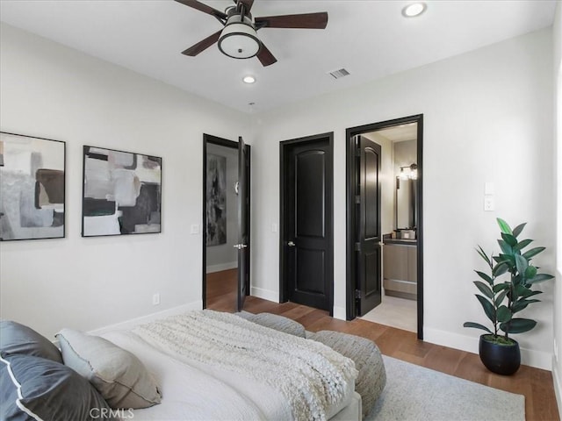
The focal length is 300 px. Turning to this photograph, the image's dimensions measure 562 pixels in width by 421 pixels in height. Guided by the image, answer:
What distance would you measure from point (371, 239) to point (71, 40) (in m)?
3.98

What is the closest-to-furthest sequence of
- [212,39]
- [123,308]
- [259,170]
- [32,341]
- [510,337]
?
[32,341] → [212,39] → [510,337] → [123,308] → [259,170]

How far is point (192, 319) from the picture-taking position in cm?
204

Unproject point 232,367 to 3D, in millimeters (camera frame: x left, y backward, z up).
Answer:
(230, -1418, -739)

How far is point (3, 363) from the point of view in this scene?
3.26 feet

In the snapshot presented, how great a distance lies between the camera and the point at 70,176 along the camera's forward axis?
287 cm

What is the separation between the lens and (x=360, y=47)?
2.85 meters

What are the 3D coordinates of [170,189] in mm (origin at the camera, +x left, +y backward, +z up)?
(1360, -3709, 265)

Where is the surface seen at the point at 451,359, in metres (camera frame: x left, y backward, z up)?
(-1.56, -2.74, -1.36)

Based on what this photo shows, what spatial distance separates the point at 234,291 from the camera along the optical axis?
5.07 m

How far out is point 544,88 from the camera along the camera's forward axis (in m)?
2.56

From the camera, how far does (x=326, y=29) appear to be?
2568 millimetres

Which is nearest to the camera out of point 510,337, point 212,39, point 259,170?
point 212,39

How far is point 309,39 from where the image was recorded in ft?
8.93

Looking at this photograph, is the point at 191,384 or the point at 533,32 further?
the point at 533,32

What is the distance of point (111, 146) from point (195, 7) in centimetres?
184

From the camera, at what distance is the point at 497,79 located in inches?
109

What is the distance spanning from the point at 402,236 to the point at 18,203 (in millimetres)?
5013

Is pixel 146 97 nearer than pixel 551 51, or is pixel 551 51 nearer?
pixel 551 51

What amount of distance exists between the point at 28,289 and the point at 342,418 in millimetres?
2752

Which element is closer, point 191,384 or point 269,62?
point 191,384

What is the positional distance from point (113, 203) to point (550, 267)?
162 inches

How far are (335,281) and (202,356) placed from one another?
2600mm
